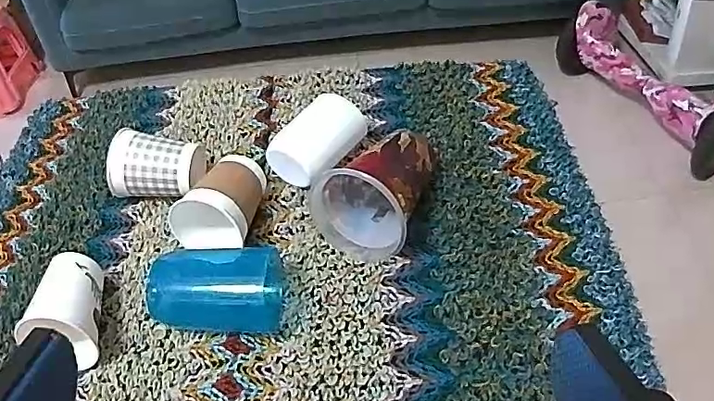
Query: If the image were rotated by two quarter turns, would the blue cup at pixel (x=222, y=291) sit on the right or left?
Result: right
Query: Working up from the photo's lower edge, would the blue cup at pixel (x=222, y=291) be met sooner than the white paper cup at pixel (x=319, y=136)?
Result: yes
